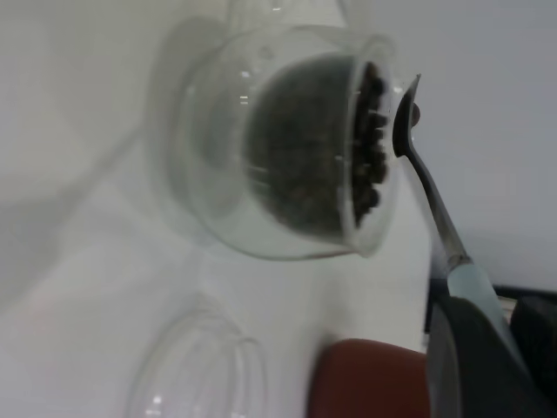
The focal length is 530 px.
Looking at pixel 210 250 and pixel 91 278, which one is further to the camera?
pixel 210 250

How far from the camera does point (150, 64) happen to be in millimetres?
204

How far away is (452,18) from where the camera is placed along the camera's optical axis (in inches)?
17.96

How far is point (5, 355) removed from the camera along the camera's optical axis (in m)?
0.155

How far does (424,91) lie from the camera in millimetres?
550

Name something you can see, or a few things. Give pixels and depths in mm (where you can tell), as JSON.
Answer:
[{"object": "beans", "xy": [369, 147], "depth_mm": 221}, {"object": "spoon", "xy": [426, 187]}]

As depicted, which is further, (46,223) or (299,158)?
(299,158)

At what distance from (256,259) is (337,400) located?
0.439ft

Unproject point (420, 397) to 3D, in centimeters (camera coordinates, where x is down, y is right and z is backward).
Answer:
(11.9, 8.9, -34.9)

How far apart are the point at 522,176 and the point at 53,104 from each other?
654 millimetres

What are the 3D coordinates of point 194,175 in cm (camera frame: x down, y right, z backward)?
(-1.8, -3.9, -23.4)

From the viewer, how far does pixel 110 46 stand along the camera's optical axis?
0.601ft

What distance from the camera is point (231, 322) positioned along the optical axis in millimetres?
273

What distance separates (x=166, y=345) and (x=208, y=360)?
0.036 metres

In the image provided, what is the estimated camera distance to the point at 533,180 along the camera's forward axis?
0.705m

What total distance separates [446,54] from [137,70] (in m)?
0.367

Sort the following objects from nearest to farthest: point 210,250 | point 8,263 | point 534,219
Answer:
point 8,263 → point 210,250 → point 534,219

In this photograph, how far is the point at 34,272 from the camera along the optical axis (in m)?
0.162
